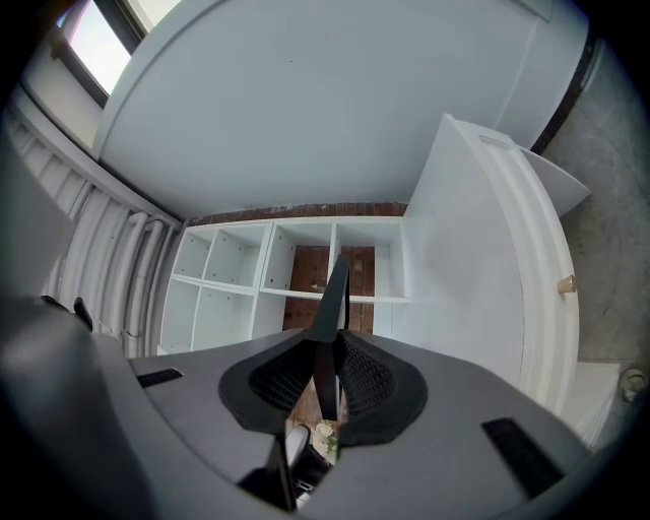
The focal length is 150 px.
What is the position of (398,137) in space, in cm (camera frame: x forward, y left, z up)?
(49.7, -29.3, 47.8)

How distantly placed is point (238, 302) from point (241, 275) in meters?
0.16

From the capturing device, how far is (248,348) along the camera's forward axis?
0.07 meters

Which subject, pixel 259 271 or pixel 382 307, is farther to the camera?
pixel 382 307

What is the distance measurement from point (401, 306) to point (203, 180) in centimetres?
129.1

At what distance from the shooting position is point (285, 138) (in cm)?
55.5

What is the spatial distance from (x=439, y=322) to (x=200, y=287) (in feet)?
2.88

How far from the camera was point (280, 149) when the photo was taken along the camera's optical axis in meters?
0.61

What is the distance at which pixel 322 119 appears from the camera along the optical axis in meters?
0.47

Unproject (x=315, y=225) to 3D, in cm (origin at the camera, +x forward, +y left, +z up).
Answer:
(59.8, 4.3, 11.7)

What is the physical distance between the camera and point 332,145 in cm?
58.0

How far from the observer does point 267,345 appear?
0.239 feet

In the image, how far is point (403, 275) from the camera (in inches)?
18.48

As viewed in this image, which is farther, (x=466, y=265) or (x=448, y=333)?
(x=448, y=333)

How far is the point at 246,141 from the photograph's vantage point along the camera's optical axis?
1.833 ft

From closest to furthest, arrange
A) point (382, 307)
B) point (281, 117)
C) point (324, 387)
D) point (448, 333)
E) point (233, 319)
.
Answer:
point (324, 387) → point (448, 333) → point (281, 117) → point (382, 307) → point (233, 319)

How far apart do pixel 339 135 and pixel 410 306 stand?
2.241 ft

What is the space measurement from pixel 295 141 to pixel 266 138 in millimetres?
128

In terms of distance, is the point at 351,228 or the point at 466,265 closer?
the point at 466,265

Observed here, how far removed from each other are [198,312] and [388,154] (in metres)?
1.12

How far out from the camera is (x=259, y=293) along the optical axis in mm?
541

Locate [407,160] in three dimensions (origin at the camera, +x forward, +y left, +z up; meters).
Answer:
(0.596, -0.377, 0.438)

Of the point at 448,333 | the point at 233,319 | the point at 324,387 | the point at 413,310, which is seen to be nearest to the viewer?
the point at 324,387
